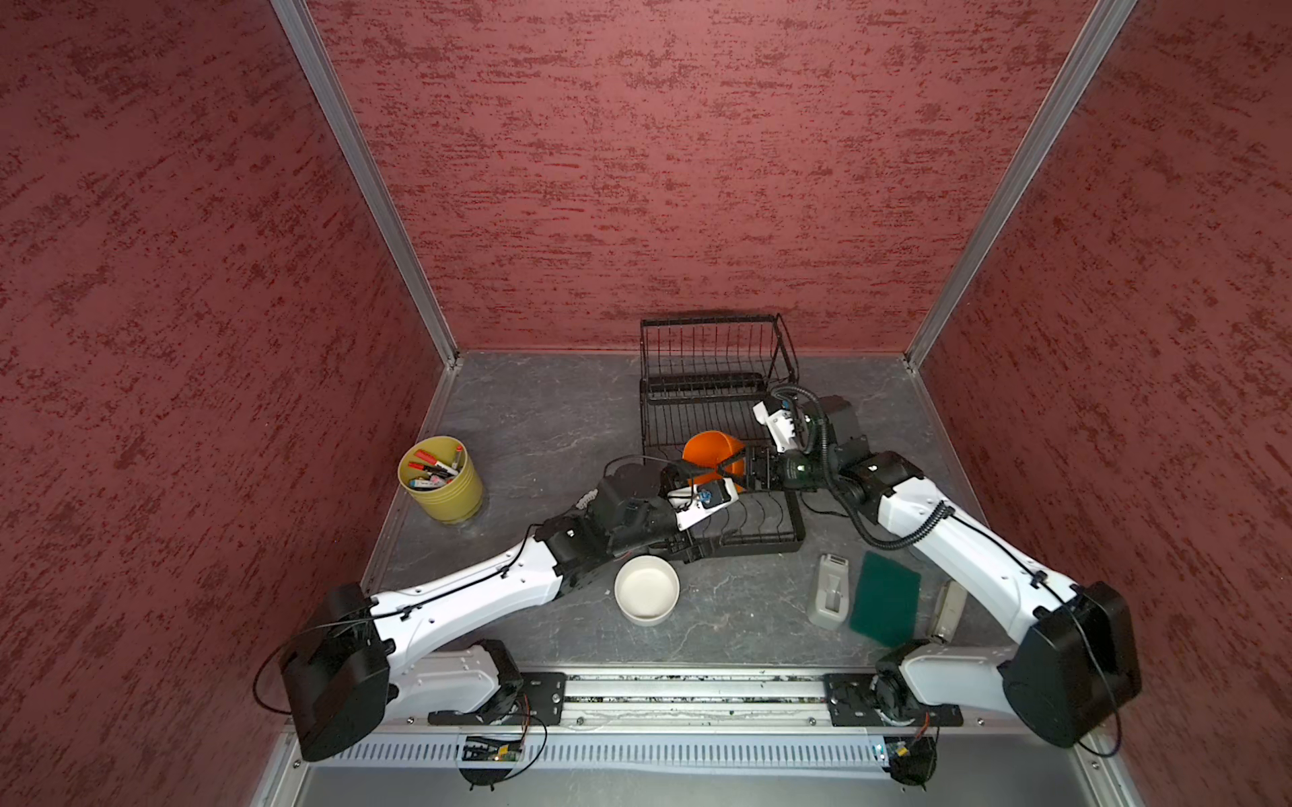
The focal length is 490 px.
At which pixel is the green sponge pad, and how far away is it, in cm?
(885, 603), 85.2 cm
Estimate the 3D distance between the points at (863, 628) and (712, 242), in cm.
78.0
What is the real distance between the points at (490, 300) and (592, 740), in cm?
90.7
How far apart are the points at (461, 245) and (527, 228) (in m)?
0.16
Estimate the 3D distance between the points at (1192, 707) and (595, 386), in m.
1.09
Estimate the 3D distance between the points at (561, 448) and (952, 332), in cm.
94.0
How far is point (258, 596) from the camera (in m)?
0.68
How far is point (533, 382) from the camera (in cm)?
118.0
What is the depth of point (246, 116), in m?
0.66
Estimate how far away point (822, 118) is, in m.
0.83
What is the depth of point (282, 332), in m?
0.72
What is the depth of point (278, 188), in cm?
71.6
